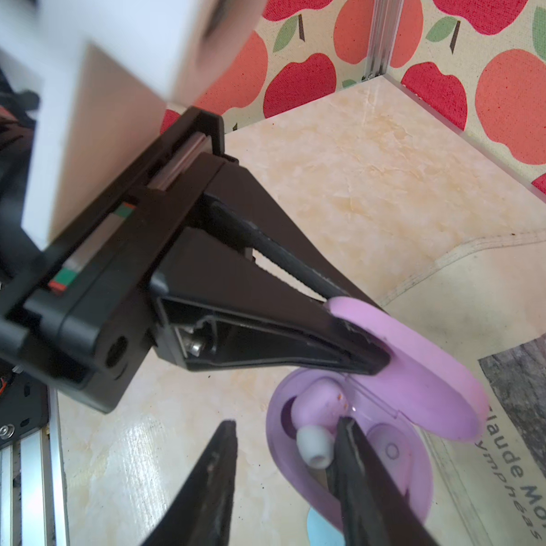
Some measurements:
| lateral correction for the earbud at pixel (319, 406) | right |
